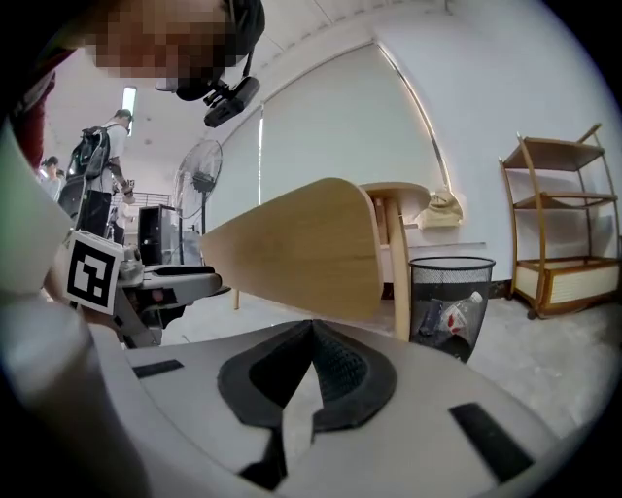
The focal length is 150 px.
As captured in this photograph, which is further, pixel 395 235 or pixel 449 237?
pixel 449 237

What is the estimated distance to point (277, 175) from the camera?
4.933ft

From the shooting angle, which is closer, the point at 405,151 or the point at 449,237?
the point at 449,237

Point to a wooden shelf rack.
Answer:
[564,225]

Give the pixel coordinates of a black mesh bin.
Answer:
(449, 302)

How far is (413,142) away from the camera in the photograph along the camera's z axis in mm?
790

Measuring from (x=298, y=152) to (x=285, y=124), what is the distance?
0.522 meters

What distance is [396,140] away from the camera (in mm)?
855

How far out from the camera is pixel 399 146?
847 millimetres

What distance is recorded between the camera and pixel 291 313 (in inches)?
28.55

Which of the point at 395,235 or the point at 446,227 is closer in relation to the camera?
the point at 395,235

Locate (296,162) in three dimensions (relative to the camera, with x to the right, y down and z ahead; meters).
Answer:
(-0.165, -0.848, 1.350)

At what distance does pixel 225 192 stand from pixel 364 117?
2298 millimetres

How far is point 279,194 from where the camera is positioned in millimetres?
1495

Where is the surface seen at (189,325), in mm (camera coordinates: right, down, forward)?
(-619, 386, 555)

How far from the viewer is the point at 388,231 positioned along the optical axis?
0.304m

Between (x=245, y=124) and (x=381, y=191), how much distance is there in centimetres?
283.3

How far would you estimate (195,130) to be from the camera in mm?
2086

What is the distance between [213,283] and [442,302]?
1.435 feet
